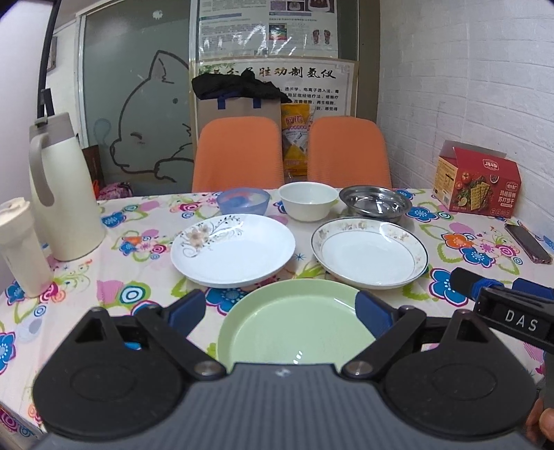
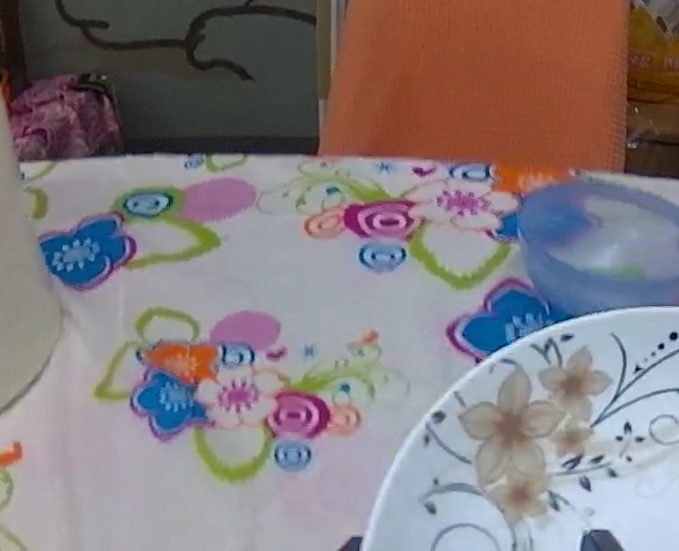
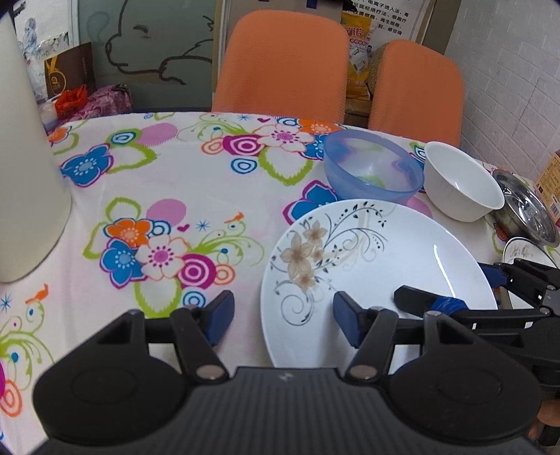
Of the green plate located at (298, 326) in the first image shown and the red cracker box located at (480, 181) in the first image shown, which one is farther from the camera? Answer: the red cracker box
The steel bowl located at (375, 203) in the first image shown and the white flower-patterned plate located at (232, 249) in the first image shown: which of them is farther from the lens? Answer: the steel bowl
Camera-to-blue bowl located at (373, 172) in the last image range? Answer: 10.3 inches
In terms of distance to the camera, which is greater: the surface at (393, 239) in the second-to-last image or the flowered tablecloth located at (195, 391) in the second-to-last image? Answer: the surface at (393, 239) in the second-to-last image
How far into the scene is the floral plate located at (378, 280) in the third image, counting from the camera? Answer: 7.3 inches
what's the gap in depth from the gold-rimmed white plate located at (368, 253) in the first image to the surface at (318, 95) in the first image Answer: 36.4 inches
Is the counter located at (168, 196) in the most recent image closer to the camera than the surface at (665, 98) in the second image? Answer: yes
